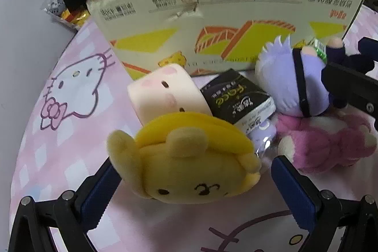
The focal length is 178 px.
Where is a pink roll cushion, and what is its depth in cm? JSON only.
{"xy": [165, 97], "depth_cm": 12.8}
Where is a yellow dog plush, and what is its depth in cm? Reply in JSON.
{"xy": [188, 163], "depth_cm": 8.1}
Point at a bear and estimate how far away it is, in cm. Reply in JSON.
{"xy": [326, 143], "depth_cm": 10.4}
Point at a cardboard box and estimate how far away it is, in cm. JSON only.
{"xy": [223, 14], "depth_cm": 11.7}
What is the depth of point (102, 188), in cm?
7.4
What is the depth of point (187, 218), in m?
0.130
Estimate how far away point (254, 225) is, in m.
0.119
